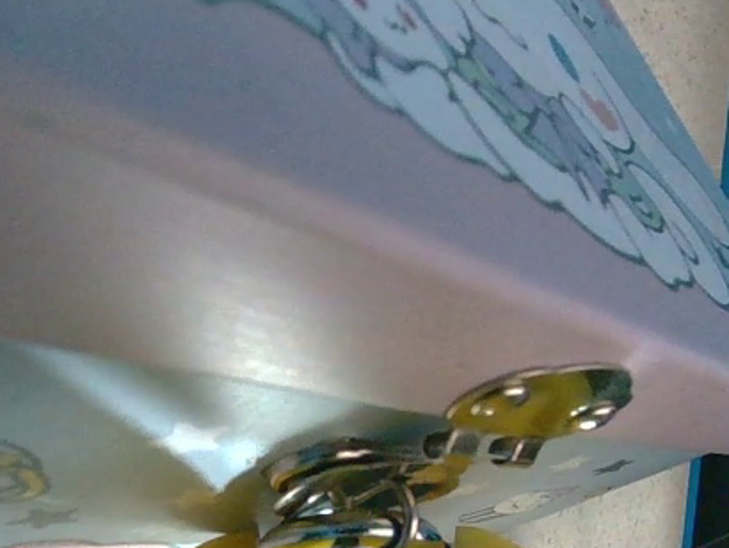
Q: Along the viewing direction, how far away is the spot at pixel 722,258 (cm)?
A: 10.4 cm
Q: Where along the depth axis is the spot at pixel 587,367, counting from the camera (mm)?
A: 65 mm
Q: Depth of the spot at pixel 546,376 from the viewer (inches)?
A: 2.6 in
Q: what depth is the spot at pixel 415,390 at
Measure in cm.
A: 6.1 cm
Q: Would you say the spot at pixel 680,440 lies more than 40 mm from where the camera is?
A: yes
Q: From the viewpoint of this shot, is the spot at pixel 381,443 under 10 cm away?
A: yes
